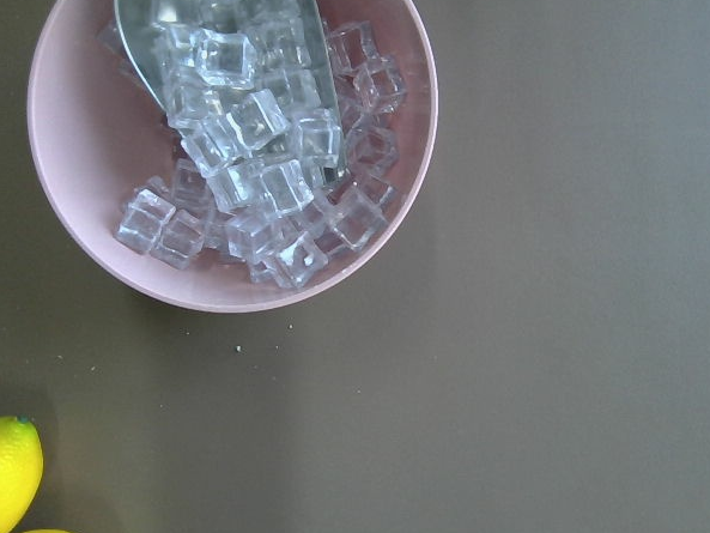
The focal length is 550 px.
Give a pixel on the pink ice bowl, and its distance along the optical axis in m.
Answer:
(86, 246), 0.272 m

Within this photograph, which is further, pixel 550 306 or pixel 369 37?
pixel 550 306

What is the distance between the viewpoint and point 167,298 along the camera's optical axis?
0.899 ft

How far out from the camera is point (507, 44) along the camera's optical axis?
355mm

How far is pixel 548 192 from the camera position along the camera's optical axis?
1.163 feet

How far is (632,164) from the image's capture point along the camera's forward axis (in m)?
0.352

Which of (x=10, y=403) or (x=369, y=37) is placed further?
(x=10, y=403)

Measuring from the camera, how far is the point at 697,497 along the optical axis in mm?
351

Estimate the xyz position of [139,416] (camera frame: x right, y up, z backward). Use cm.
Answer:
(-14.3, -10.0, -37.0)

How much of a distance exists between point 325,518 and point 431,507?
7.0 cm

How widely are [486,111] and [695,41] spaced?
0.140 meters

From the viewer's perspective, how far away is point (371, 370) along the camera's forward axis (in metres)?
0.361

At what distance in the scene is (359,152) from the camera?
0.316m

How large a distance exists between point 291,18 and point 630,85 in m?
0.222

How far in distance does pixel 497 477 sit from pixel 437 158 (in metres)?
0.210

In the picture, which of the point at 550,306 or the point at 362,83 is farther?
the point at 550,306

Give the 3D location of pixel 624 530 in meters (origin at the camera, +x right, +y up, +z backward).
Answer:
(0.174, -0.170, -0.354)

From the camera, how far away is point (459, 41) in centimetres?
35.6
